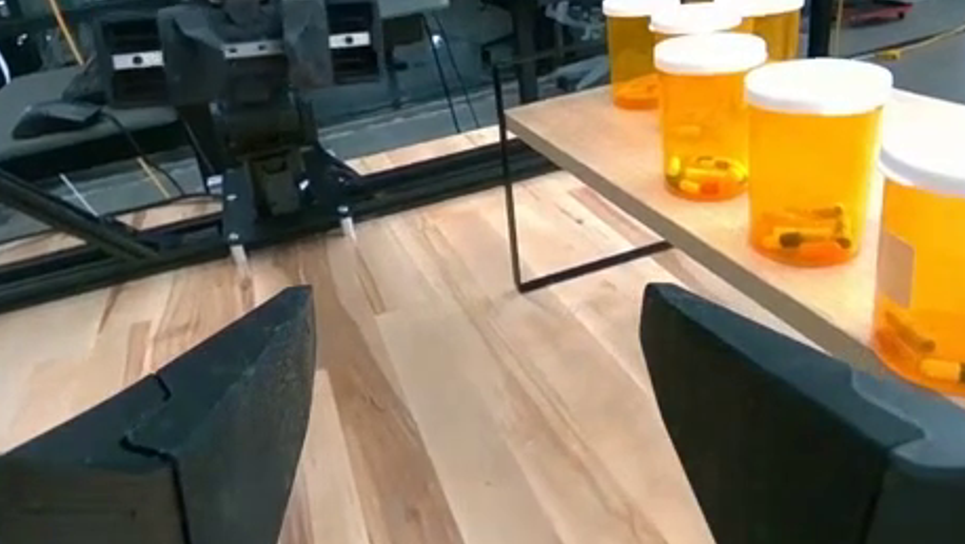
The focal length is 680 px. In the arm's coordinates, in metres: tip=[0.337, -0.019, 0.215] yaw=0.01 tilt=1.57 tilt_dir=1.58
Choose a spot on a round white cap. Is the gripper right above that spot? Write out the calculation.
Round white cap: at (690, 17)
Going straight down, the gripper lands: below the image
Gap right in the image ≈ 0.136 m
Gap up in the image ≈ 0.285 m
Image right, in the arm's axes = (cos(yaw), sin(yaw)) = (cos(0.01), sin(0.01)) = (1.000, 0.010)
Image up, in the arm's axes = (-sin(yaw), cos(yaw)) = (-0.010, 1.000)
Move = gap right · image right + gap up · image up = 0.136 · (1.000, 0.010) + 0.285 · (-0.010, 1.000) = (0.133, 0.286) m
Goal = tip + move = (0.337, -0.019) + (0.133, 0.286) = (0.470, 0.267) m
Distance to move = √(0.133² + 0.286²) = 0.315 m
Lined up (within 0.02 m)? 0.315 ≥ 0.02, so no
